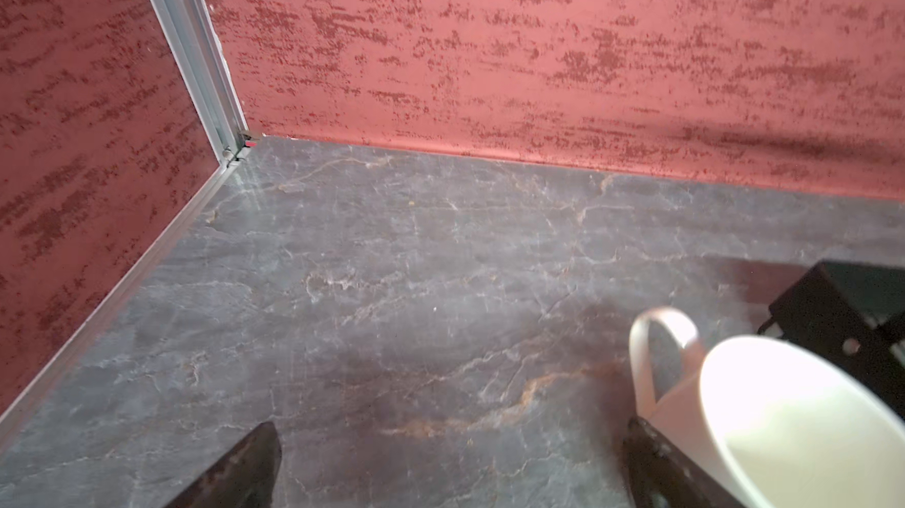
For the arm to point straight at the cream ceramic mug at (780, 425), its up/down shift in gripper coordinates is 6 centimetres down.
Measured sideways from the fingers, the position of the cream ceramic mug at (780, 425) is 16 centimetres right.
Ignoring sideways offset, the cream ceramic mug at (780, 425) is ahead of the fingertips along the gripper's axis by 5 centimetres.
